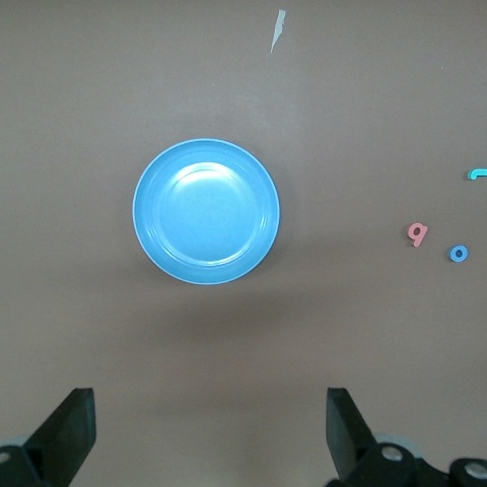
The true width of the blue plate is 19.8 cm.
The blue plate sits 54.7 cm from the camera.
